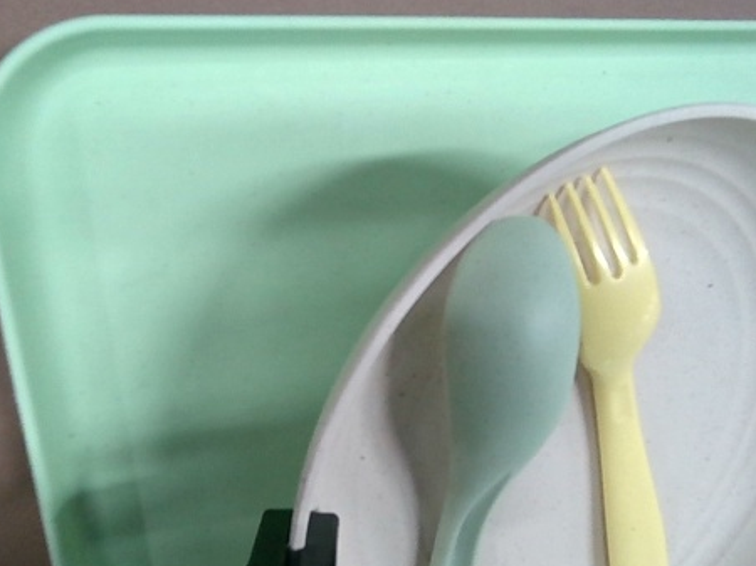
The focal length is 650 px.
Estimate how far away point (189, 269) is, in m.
0.175
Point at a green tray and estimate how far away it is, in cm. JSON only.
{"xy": [209, 192], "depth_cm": 17.3}
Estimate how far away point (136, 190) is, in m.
0.166
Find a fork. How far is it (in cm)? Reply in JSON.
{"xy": [605, 242], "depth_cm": 16.8}
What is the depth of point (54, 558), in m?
0.166
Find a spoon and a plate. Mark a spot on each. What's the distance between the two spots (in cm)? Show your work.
Spoon: at (511, 323), depth ≈ 14.9 cm
Plate: at (746, 205), depth ≈ 18.0 cm
Difference in the image plane ≈ 8.1 cm
Depth difference = 18.0 - 14.9 = 3.1 cm
Straight-line distance = √(difference in the image plane² + depth difference²) = √(8.1² + 3.1²) = 8.7 cm
